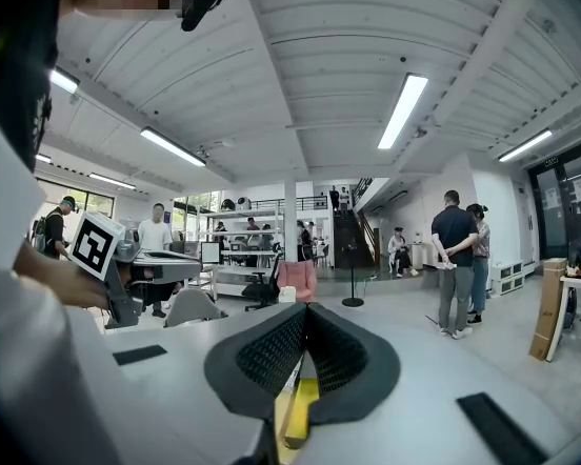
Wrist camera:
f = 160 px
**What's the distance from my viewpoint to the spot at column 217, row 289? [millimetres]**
3578 mm or so.

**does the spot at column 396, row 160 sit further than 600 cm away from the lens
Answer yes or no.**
no

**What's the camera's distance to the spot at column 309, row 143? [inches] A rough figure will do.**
Looks like 102 in.

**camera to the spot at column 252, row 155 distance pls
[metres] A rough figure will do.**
That's 2.99 m.

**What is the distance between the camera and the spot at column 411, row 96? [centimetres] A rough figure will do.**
Depth: 93 cm.

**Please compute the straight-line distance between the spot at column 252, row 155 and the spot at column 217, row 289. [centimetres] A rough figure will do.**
Roughly 310 cm in a straight line.

